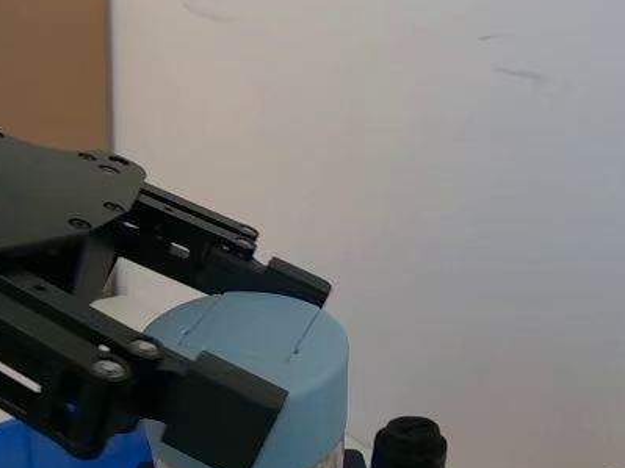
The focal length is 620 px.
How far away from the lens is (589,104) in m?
0.428

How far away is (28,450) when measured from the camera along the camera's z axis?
47.2 centimetres

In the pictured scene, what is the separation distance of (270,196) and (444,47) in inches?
9.39

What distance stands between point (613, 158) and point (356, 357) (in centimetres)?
28.8

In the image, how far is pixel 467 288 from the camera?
50.6 centimetres

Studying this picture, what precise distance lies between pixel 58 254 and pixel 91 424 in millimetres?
42

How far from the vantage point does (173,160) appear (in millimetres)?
776

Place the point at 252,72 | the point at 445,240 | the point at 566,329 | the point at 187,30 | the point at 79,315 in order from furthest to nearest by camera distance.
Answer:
the point at 187,30, the point at 252,72, the point at 445,240, the point at 566,329, the point at 79,315

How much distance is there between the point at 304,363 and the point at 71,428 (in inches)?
1.81

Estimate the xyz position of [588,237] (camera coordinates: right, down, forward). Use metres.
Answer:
(0.183, 0.003, 0.438)

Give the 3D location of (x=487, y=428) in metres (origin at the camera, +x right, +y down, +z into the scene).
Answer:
(0.142, 0.159, 0.511)

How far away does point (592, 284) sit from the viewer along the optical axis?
0.439 meters

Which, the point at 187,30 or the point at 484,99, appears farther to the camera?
the point at 187,30

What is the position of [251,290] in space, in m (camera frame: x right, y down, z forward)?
(-0.017, 0.016, 0.168)

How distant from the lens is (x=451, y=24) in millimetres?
489

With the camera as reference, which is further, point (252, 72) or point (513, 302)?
point (252, 72)

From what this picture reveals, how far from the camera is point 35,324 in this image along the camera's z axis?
3.99 inches

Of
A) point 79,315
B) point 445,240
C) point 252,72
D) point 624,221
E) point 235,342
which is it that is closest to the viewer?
point 79,315

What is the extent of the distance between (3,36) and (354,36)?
45.7 cm

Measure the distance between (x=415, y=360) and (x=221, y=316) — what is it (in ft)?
1.449

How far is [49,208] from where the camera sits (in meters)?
0.133

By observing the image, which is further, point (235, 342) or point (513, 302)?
point (513, 302)

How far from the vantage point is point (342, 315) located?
0.608m
